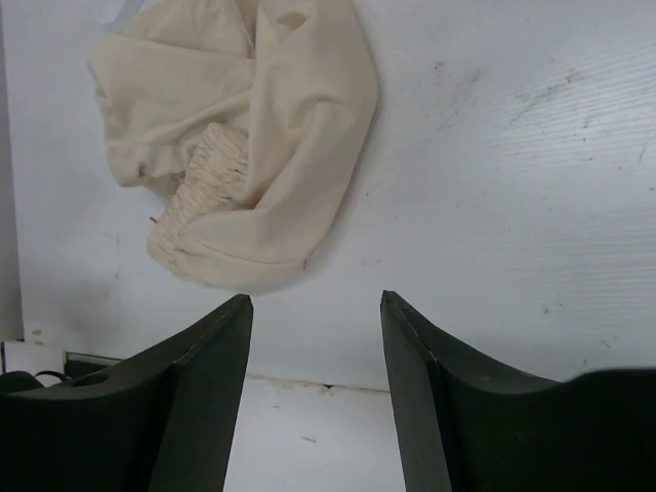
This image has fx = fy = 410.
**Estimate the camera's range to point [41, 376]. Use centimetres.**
Approximately 62.2 centimetres.

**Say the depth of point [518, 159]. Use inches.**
Approximately 11.7 inches.

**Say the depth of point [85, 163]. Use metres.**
Approximately 0.563 metres.

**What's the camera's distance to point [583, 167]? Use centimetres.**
Approximately 27.7 centimetres.

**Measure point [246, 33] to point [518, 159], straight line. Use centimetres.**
Approximately 26.5 centimetres.

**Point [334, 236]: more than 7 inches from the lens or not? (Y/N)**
Y.

